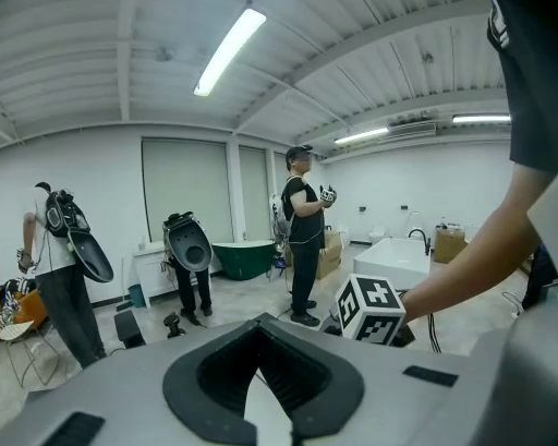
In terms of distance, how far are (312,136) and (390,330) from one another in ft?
13.521

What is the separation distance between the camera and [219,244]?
2427mm

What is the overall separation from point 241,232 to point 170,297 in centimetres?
172.9

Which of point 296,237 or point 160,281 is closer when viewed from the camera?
point 296,237

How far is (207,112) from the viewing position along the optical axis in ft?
7.935

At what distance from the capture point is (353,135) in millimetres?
3159

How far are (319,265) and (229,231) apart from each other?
70.92 inches

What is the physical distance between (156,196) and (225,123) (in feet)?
5.825

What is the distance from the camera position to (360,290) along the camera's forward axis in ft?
0.664

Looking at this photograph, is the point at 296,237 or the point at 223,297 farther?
the point at 223,297

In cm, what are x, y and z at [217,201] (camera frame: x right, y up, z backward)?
(-115.2, 43.0, -296.9)

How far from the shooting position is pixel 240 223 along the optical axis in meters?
3.157

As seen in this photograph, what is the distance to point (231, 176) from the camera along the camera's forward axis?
306.6 centimetres

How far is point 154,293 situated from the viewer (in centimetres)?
171.1

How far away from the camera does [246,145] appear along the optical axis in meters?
3.309

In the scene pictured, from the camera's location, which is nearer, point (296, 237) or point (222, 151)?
point (296, 237)

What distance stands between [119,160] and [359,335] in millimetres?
3145

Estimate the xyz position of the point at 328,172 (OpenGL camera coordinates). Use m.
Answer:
(1.544, 1.562, -5.051)

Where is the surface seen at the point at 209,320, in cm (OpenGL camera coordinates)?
(-74.9, -107.1, -152.1)

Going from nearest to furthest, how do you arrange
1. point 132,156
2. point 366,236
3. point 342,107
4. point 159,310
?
point 159,310 < point 132,156 < point 342,107 < point 366,236

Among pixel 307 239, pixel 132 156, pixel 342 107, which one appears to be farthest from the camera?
pixel 342 107

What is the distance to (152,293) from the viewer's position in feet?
5.527

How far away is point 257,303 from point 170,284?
1.256 meters
